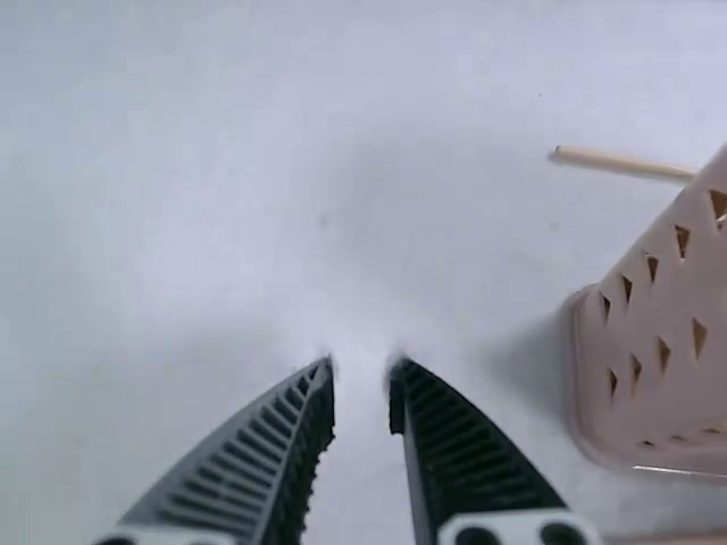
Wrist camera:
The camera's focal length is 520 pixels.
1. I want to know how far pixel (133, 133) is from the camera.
9.2 in
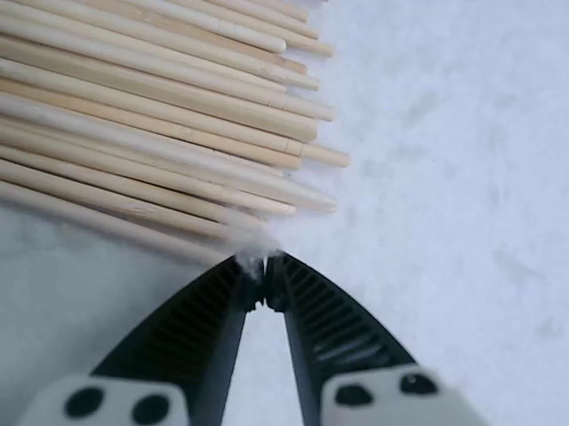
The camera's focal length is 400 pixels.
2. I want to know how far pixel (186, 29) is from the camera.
6.0 in
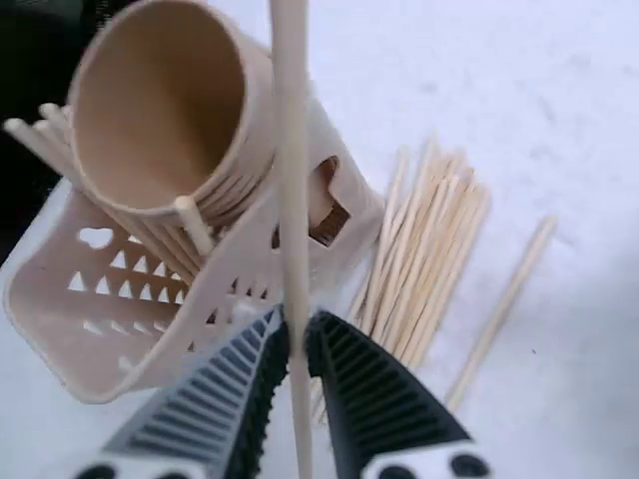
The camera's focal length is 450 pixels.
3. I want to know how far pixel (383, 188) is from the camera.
12.1 in
